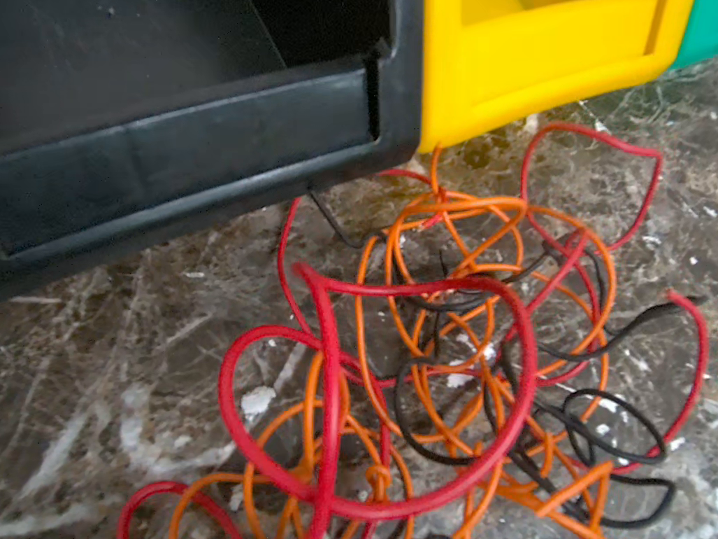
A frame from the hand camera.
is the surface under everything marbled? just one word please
yes
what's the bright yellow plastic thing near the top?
it's a yellow plastic bin.
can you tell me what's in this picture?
a tangle of red, orange and black wires lies on a brown marbled surface next to black, yellow and green plastic bins.
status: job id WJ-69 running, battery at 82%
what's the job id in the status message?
the job id is WJ-69.
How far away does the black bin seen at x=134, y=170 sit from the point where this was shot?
9.9 cm
